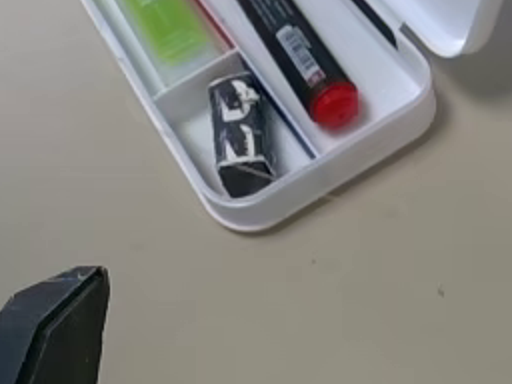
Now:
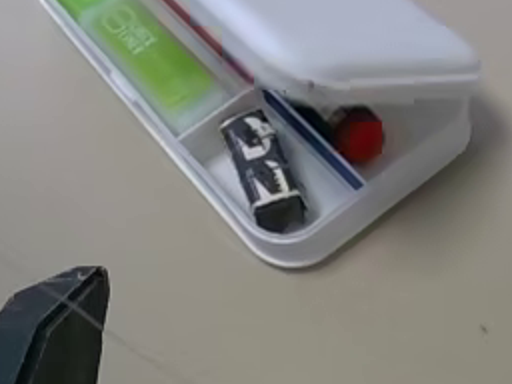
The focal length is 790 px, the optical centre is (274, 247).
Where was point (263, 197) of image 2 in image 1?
[229, 158]
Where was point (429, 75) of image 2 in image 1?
moved
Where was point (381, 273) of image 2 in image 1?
[348, 234]
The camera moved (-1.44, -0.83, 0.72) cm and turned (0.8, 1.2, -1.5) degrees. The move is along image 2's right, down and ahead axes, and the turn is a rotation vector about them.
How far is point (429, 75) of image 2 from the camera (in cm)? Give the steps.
Match in image 1: it moved, so can't triangulate
Depth by eye: about 20.7 cm
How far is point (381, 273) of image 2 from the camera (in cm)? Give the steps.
Match in image 1: (348, 234)
Lens distortion: small
Corrected for the turn = (348, 234) rotated by (-0.8, -1.2, 1.5) degrees = (332, 247)
Shift in x = 332 - 381 = -49 px
Pixels from centre = 332 - 274 = 58 px
Depth = (focal length * move right - pixels from centre * move ahead) / shift = (790 * (-1.44) - 58 * 0.72) / (-49) = (-1137.6 - 41.76) / (-49) = -1179.36 / (-49) = 24.1 cm
